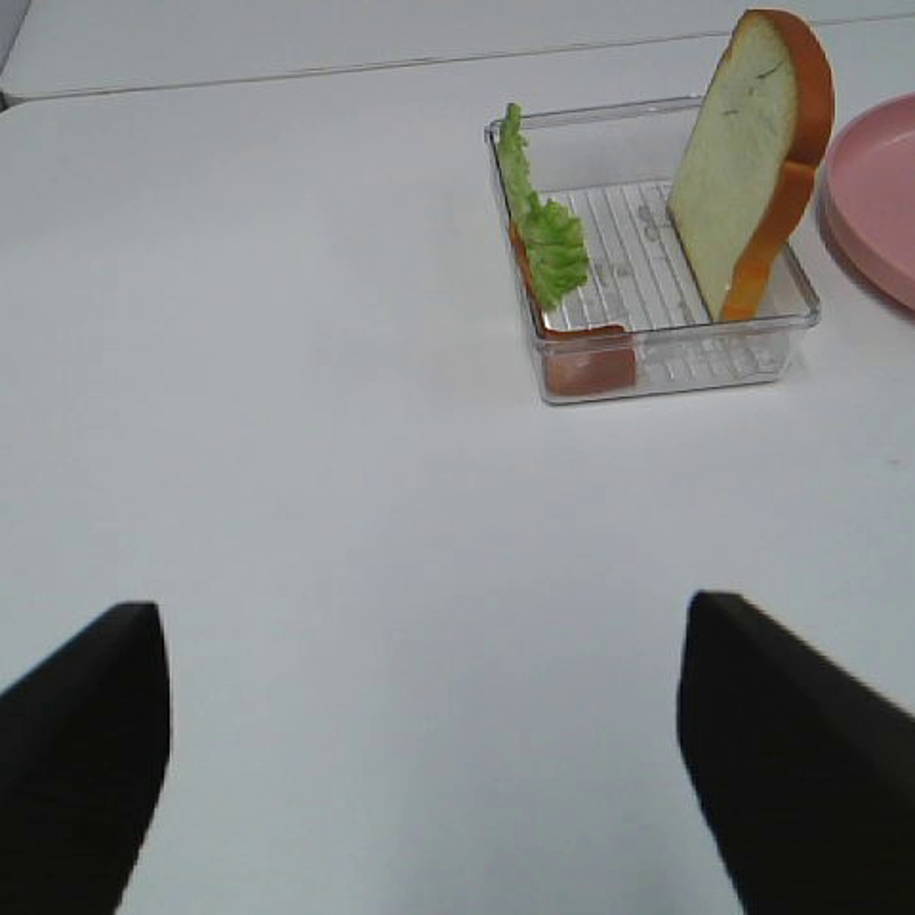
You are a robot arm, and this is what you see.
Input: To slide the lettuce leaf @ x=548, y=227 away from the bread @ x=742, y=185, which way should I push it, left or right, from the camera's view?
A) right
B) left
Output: B
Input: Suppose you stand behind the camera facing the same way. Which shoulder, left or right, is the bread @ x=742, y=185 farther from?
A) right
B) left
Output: B
